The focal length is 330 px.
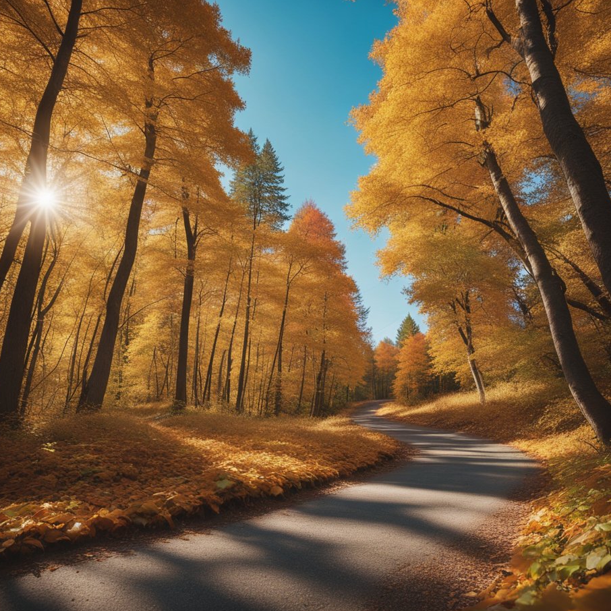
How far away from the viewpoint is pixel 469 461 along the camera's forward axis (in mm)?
7610

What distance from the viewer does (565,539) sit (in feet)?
7.97

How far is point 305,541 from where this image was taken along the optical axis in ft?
10.7

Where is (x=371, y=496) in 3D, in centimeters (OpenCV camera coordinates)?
(99, 283, 499)

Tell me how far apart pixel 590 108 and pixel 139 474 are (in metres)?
11.6

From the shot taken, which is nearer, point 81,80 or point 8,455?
point 8,455

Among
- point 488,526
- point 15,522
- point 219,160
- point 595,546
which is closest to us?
point 595,546

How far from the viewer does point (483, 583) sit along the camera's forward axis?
2506 mm

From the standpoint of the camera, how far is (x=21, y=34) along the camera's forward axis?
6071 mm

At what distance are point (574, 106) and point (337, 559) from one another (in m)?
10.4

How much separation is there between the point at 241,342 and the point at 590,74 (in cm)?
1953

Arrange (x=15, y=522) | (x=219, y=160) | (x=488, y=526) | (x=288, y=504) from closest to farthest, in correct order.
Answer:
(x=15, y=522) → (x=488, y=526) → (x=288, y=504) → (x=219, y=160)

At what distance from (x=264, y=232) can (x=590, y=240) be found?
1207 cm

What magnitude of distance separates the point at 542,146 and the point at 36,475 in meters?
10.9

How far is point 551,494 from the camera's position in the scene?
4.22 meters

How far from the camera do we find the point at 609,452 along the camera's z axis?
4269 millimetres

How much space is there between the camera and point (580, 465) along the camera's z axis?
4.50 metres

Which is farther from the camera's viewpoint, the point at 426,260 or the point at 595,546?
the point at 426,260

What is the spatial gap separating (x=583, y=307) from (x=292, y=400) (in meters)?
22.3

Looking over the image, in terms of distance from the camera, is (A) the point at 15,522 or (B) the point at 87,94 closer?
(A) the point at 15,522

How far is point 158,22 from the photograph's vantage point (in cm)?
650

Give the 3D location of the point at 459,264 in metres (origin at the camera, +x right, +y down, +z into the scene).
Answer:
(6.45, -1.72, 13.89)

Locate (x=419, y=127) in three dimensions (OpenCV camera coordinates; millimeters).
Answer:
(2602, -4071, 7499)
